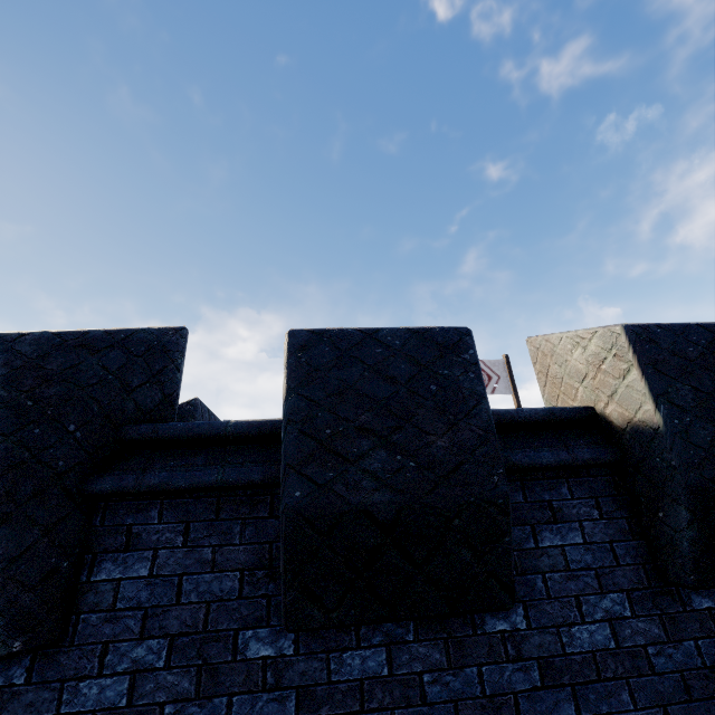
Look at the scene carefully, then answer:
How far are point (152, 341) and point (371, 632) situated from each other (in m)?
2.72

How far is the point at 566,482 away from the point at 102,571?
10.7 ft

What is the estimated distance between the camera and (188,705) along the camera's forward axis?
2016mm

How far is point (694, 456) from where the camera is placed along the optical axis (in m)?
2.35

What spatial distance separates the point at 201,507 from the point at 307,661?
1145 mm

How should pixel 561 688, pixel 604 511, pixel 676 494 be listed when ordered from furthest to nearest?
pixel 604 511
pixel 676 494
pixel 561 688

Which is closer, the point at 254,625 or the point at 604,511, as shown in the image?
the point at 254,625

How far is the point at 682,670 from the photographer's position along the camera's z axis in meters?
2.29

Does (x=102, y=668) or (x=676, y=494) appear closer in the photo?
(x=102, y=668)

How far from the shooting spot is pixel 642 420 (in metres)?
2.59

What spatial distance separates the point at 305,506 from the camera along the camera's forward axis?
2.02 metres

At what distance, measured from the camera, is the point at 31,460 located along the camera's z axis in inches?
87.1

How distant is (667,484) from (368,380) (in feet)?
7.03

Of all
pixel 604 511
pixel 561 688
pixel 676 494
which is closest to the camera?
pixel 561 688

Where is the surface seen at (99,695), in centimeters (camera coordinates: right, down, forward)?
(-144, 189, 200)

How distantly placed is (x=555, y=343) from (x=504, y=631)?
2.48 m

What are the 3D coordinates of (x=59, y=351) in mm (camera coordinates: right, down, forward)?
(-2085, -43, 2504)

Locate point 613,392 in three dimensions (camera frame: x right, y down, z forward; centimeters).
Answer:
(204, 28, 284)

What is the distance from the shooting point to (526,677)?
220cm

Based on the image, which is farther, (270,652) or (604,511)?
(604,511)

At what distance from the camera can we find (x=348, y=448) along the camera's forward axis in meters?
2.17

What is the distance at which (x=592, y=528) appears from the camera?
2.60m

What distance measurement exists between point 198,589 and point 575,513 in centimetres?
266
